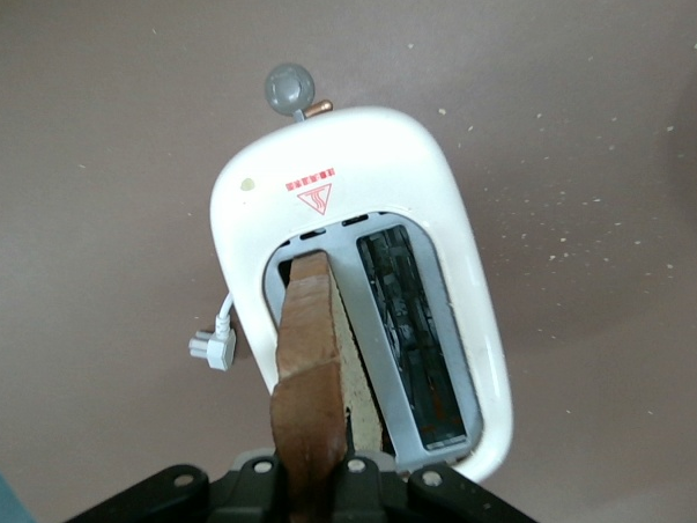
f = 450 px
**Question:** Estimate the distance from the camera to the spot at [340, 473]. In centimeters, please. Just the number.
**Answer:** 11.5

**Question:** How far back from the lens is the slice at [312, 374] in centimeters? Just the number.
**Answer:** 13.1

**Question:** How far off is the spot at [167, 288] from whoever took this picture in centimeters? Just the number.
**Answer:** 40.3

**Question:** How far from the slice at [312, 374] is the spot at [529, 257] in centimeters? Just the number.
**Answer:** 30.3

